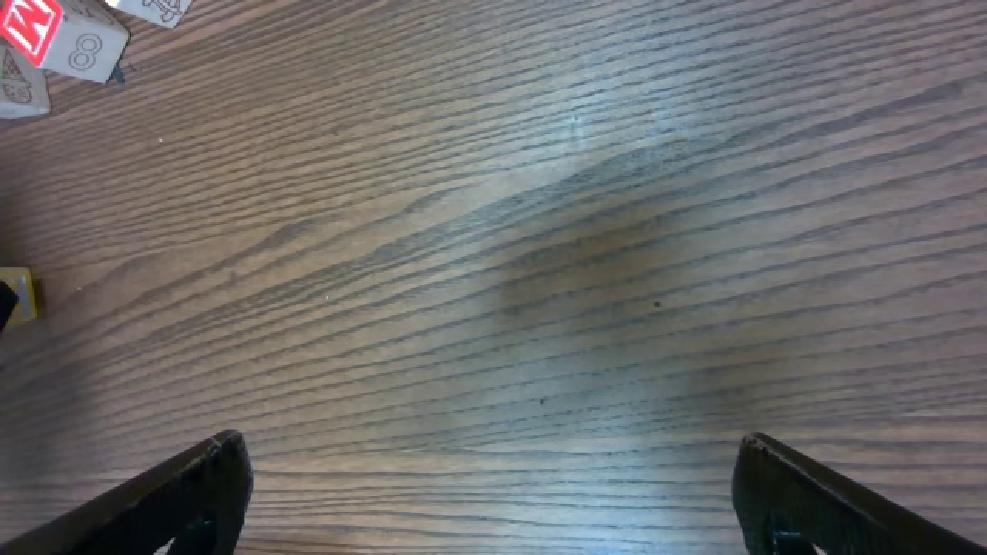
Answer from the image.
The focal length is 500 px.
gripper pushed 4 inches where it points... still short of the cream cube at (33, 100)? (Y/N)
Y
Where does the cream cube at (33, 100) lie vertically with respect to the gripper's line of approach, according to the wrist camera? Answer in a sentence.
I'd say 1.8 inches up.
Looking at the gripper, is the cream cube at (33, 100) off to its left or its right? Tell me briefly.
Going by the photo, left.
